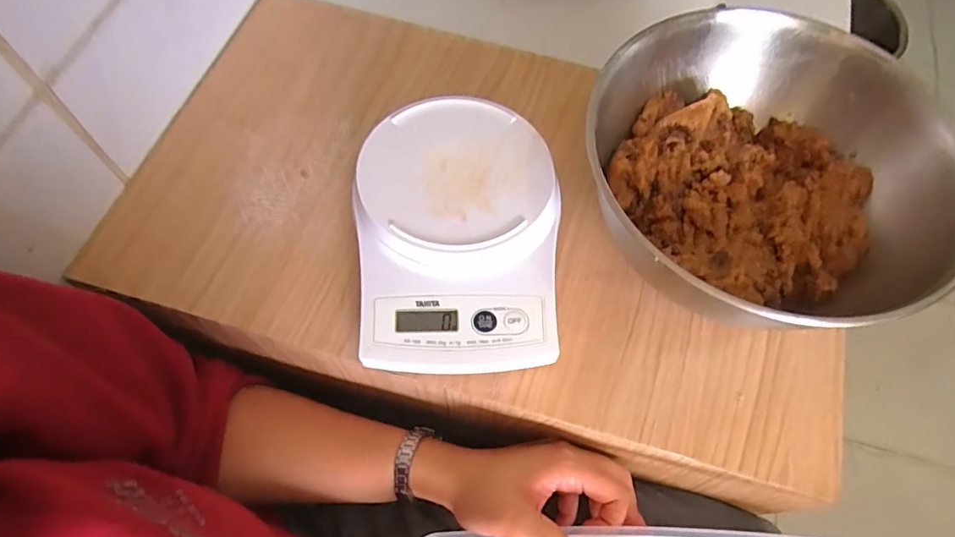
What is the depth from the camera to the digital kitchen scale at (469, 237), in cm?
33.4
